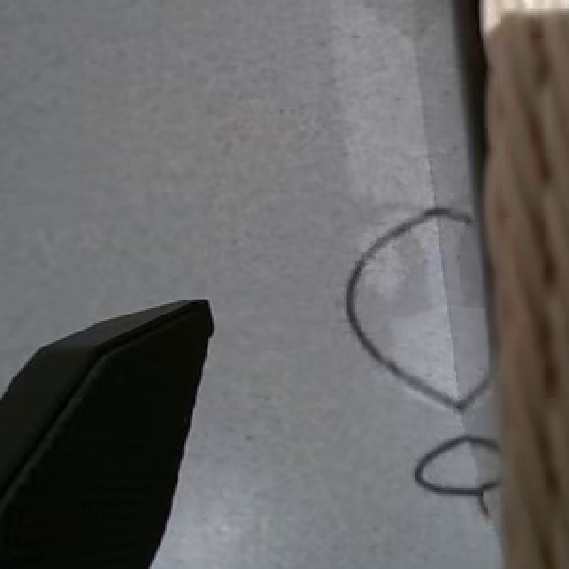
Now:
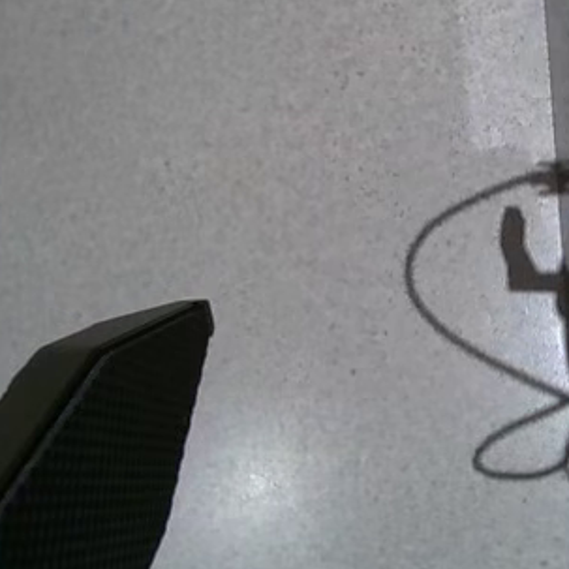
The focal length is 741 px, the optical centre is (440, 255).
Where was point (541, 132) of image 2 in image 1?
[421, 190]
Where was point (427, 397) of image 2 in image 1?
[324, 459]
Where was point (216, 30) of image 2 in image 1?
[96, 100]
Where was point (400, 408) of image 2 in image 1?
[298, 472]
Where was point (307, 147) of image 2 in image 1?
[192, 214]
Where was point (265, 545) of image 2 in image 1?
out of view
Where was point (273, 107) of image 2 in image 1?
[156, 175]
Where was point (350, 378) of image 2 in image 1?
[246, 444]
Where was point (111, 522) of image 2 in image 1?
on the gripper
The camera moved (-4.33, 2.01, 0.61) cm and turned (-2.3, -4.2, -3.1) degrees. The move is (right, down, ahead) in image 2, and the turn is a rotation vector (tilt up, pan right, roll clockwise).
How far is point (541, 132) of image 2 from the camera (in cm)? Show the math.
In image 1: (421, 190)
Lens distortion: small
Corrected for the turn = (421, 190) rotated by (2.3, 4.2, 3.1) degrees = (480, 160)
Disparity in x = 480 - 541 = -61 px
Pixels from centre = 480 - 440 = 40 px
Depth = (focal length * move right - pixels from centre * move ahead) / disparity = (741 * (-4.33) - 40 * 0.61) / (-61) = (-3208.53 - 24.4) / (-61) = -3232.93 / (-61) = 53.0 cm
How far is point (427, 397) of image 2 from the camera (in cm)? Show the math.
In image 1: (324, 459)
Lens distortion: small
Corrected for the turn = (324, 459) rotated by (2.3, 4.2, 3.1) degrees = (370, 421)
Disparity in x = 370 - 427 = -57 px
Pixels from centre = 370 - 440 = -70 px
Depth = (focal length * move right - pixels from centre * move ahead) / disparity = (741 * (-4.33) - (-70) * 0.61) / (-57) = (-3208.53 - (-42.7)) / (-57) = -3165.83 / (-57) = 55.5 cm
